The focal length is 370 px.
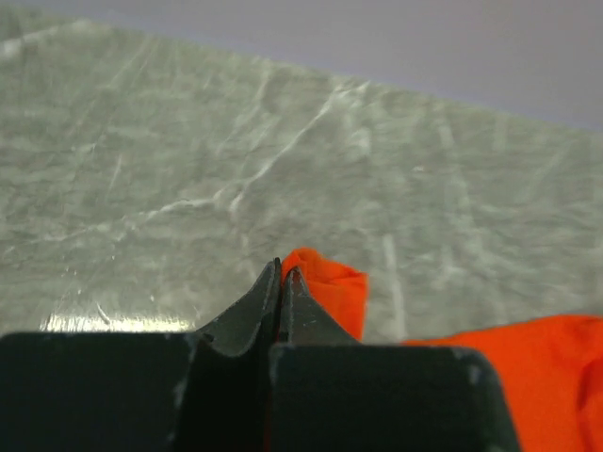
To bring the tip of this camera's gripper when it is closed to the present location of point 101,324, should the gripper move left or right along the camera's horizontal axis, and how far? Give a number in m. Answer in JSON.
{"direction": "left", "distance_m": 0.132}

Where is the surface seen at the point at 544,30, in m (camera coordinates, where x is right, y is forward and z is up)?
(0.221, 0.331, 0.180)

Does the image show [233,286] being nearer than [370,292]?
Yes

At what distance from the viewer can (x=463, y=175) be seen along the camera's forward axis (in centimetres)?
38.5

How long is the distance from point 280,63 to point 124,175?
0.184m

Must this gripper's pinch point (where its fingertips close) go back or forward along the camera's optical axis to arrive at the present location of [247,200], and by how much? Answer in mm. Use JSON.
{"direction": "forward", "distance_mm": 161}

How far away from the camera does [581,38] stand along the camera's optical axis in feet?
1.113

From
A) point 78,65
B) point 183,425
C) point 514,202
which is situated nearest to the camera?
point 183,425

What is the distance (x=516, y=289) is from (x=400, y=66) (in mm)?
253

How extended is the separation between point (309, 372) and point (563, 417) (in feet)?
1.330

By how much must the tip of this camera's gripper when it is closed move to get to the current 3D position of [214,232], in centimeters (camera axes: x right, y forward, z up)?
(-6.3, 14.5, 1.5)

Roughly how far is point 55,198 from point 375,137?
0.926 feet

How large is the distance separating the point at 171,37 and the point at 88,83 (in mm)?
87

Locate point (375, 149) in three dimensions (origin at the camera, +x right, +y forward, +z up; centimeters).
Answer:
(7.4, 36.3, 7.8)

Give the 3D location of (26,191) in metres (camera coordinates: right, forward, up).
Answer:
(-0.198, 0.265, 0.027)

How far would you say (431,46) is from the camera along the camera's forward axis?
35.2cm

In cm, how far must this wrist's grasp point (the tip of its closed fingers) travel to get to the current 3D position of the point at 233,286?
14.7

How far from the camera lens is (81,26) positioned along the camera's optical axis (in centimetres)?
31.4

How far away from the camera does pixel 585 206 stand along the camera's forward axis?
0.425 meters

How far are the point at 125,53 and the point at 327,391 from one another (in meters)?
0.366

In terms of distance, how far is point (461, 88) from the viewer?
40.2 centimetres

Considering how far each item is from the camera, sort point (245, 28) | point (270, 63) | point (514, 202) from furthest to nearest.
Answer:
point (514, 202) > point (270, 63) > point (245, 28)

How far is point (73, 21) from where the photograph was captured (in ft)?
1.026

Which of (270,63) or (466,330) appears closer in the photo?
(466,330)

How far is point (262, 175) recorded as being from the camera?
0.321m

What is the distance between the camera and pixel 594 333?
14.00 inches

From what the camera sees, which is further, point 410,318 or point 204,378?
point 410,318
